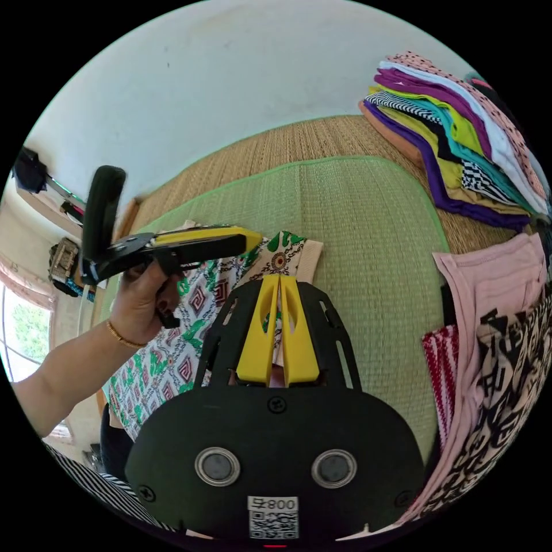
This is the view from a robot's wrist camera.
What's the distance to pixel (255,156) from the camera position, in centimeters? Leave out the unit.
35.4

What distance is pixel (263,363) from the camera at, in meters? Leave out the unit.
0.063

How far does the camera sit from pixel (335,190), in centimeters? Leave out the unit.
23.3

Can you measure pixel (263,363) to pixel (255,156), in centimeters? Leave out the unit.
47.3

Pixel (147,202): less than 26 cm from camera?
no

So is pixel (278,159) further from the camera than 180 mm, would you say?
yes

